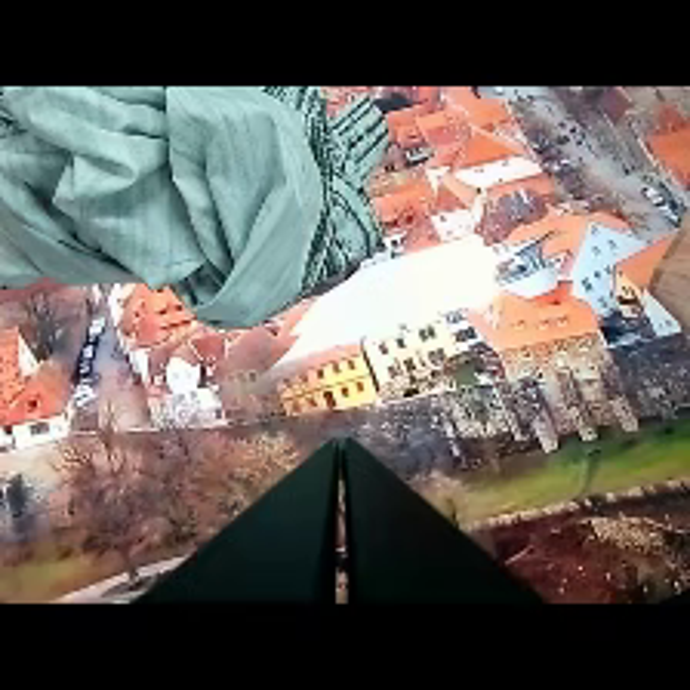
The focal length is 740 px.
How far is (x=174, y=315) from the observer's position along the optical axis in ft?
1.620

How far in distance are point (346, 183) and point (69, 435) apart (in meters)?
0.267

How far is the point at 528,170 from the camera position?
0.537m

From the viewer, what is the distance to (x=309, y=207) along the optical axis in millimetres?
497

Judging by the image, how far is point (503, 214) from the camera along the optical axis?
20.58 inches

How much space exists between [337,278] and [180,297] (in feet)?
0.357

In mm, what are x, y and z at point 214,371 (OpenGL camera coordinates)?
(-70, -9, -479)

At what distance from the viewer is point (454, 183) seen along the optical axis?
0.533 m

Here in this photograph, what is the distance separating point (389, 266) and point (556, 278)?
0.113 m

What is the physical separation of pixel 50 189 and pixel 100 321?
9.7 cm

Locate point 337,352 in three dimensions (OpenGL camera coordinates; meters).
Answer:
(0.010, 0.003, -0.482)

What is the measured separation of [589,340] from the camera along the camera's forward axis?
0.483 metres

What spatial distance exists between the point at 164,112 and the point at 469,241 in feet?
0.730

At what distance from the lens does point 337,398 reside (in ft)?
1.535

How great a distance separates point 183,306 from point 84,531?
0.518 feet

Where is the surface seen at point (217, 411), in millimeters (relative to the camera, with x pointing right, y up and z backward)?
(-66, -34, -466)

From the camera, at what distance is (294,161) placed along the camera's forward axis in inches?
18.62

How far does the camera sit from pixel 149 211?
481 millimetres
